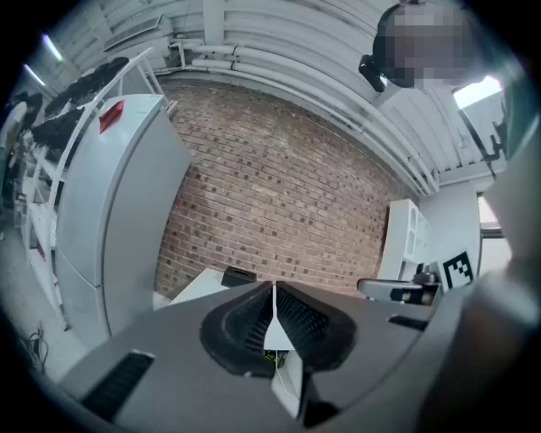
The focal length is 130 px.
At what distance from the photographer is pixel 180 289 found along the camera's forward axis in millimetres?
802

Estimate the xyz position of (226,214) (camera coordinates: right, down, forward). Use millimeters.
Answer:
(-348, -21, 920)

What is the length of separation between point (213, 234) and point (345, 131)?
178.0cm

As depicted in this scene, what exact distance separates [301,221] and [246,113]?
1126 mm

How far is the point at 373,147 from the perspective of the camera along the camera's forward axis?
1.29 m

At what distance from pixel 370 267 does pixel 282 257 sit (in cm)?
108.7

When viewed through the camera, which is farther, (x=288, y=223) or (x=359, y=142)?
(x=359, y=142)

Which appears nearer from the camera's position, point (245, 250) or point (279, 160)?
point (245, 250)

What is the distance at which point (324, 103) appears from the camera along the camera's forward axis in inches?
39.04

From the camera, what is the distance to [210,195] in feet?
2.96

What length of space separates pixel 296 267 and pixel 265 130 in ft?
4.06

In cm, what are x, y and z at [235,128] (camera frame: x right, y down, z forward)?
(-32.9, -79.1, 96.9)

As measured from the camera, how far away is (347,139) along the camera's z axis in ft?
4.00

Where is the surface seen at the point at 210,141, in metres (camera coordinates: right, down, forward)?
(-0.527, -0.639, 0.919)

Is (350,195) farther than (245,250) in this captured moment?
Yes

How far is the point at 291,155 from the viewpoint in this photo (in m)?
1.06

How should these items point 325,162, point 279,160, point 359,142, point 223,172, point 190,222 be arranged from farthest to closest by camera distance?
point 359,142
point 325,162
point 279,160
point 223,172
point 190,222

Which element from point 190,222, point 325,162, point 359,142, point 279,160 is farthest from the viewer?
point 359,142

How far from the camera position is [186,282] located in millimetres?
818

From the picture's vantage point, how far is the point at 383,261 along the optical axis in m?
1.11

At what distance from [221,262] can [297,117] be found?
5.041 feet

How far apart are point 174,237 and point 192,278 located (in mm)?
347

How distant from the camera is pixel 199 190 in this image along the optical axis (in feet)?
2.90
